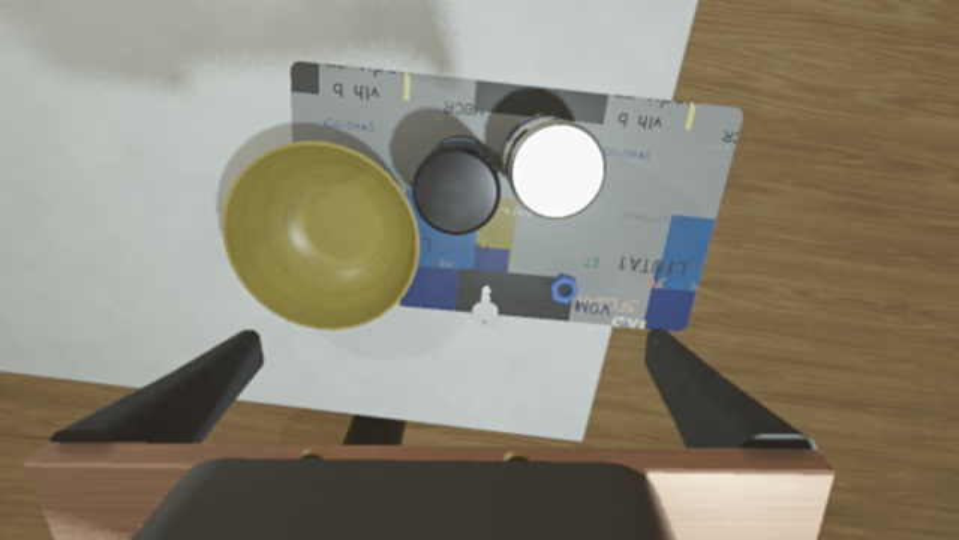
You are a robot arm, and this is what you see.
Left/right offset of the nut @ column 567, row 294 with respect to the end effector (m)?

About 0.09 meters to the right, I think.

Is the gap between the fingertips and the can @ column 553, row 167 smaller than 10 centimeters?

No.

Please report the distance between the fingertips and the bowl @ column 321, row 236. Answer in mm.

Distance is 383 millimeters.

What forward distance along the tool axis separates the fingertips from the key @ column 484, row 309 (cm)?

35 centimeters ahead.

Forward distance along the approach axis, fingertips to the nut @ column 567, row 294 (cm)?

Around 35 centimeters to go.

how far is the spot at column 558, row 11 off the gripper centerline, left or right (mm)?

Estimate: 63 millimeters to the right.

